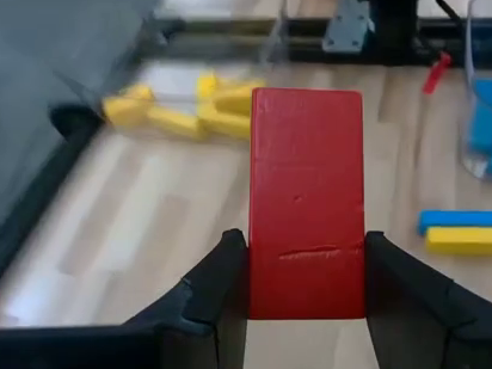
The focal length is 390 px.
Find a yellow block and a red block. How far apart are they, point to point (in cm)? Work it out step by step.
Yellow block: pixel (463, 241), depth ≈ 32.4 cm
Red block: pixel (307, 164), depth ≈ 9.9 cm
Offset across the image ≈ 16.2 cm
Depth offset = 32.4 − 9.9 = 22.5 cm
Straight-line distance = √(offset across the image² + depth offset²) = √(16.2² + 22.5²) = 27.7 cm
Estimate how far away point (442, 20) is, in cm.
49.1
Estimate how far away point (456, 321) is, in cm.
6.0
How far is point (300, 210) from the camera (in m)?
0.097
